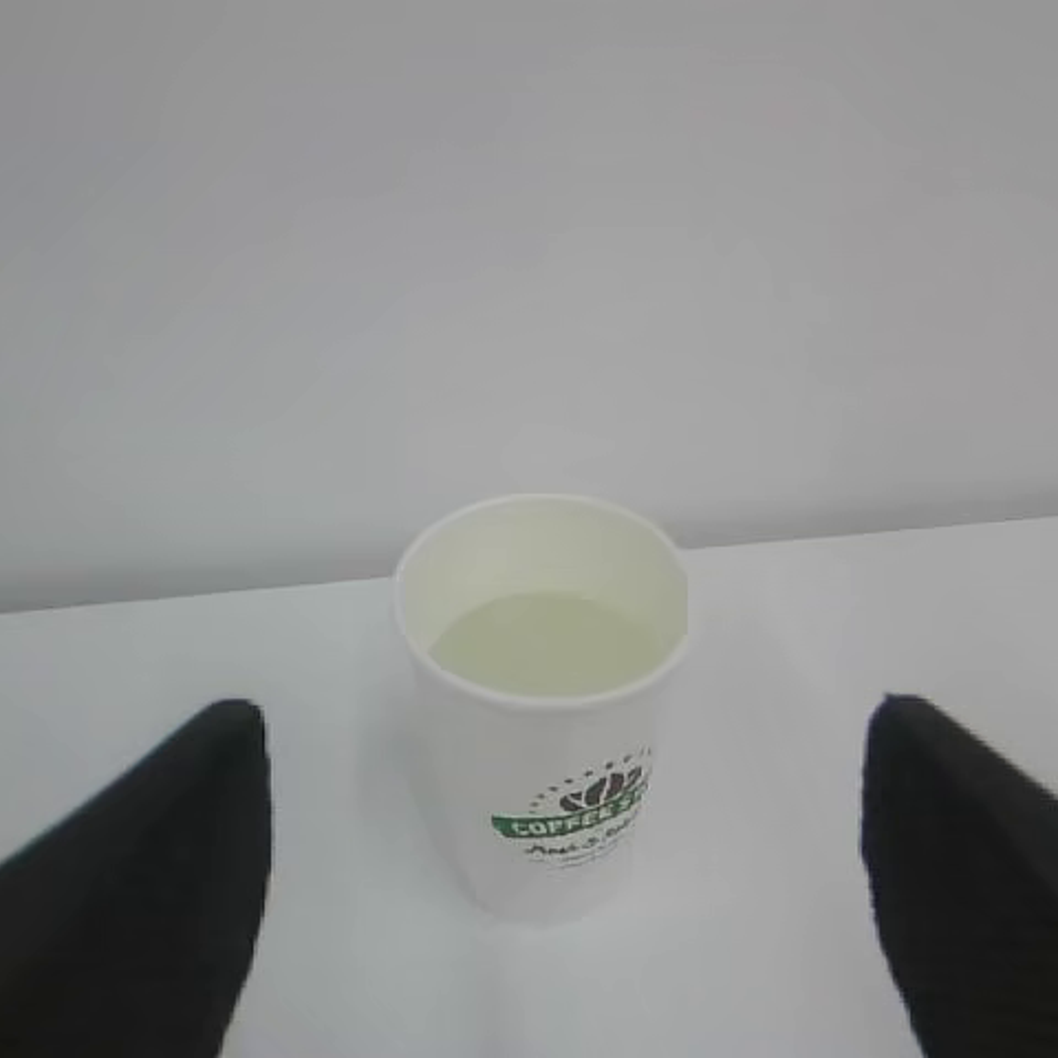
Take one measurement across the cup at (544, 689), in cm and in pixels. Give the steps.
Physical size ≈ 13.3 cm
Endpoints: (535, 497), (556, 920)
Size in the image = √((556 − 535)² + (920 − 497)²) = 424 px
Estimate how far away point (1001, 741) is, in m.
0.408
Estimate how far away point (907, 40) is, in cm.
38.6
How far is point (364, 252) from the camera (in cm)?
40.9
